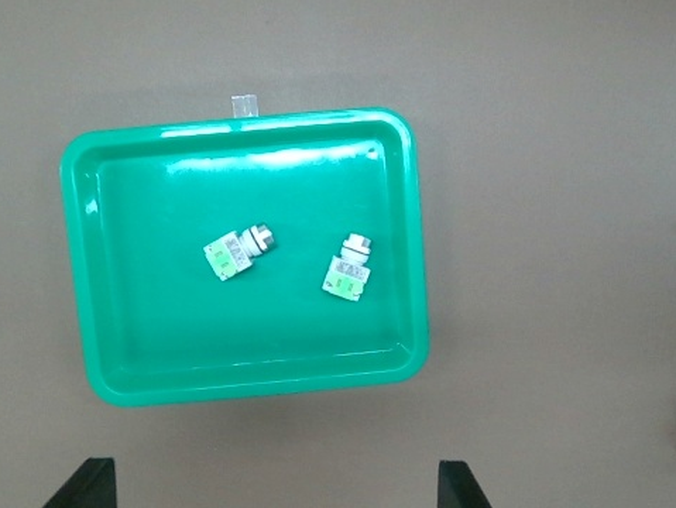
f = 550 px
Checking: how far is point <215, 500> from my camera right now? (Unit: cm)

56

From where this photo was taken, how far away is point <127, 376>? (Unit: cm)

53

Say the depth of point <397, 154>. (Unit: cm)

52

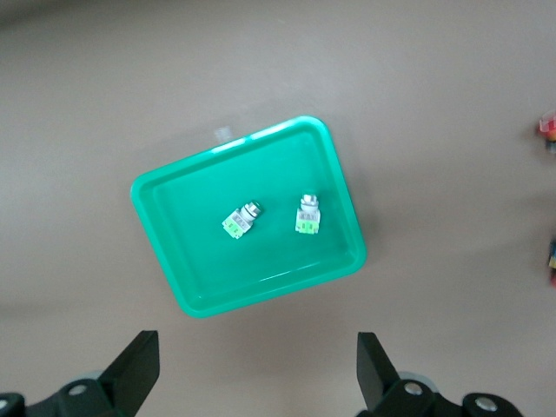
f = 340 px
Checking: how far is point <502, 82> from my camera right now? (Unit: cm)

50

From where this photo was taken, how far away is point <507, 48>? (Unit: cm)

49

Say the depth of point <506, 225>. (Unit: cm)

55

